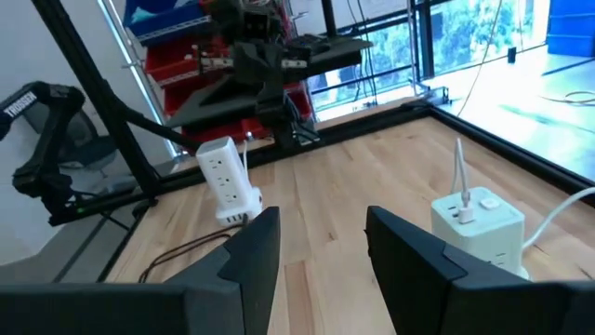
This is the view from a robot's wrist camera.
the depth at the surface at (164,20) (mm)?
2198
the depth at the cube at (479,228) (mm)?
286
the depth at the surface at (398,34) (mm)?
3282
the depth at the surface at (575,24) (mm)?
3076
